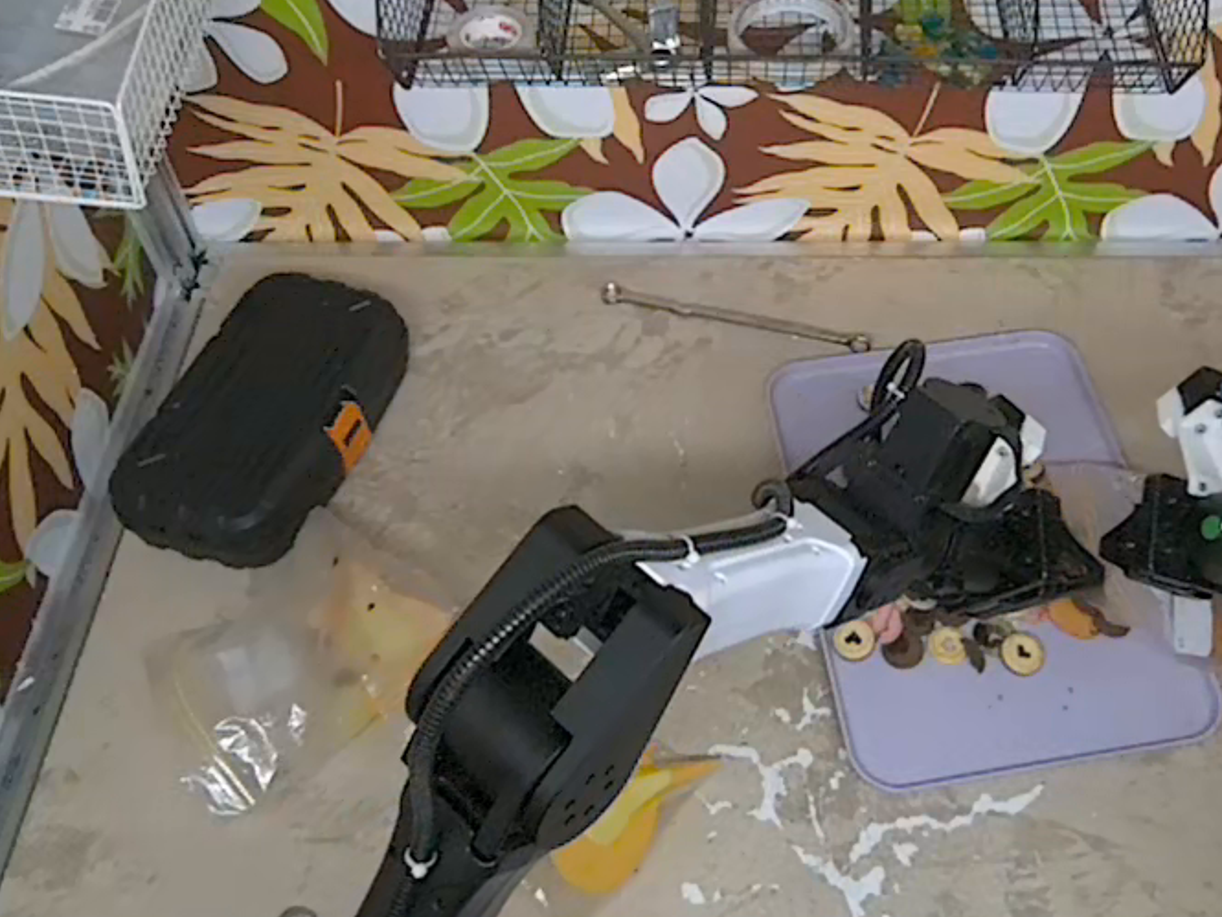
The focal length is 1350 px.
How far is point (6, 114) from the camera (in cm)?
77.6
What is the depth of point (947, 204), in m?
1.240
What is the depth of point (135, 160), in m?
0.804
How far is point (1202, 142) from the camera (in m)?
1.186
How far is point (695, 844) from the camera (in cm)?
89.2
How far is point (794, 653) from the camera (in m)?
0.977
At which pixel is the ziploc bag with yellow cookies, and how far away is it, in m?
(236, 702), 0.953 m
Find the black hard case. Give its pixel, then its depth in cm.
(276, 405), 103.8 cm
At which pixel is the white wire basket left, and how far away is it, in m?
(26, 21), 0.870 m
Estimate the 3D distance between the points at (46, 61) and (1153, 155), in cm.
87.2
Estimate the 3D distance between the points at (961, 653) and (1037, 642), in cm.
5.5
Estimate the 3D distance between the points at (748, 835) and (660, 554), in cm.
35.6
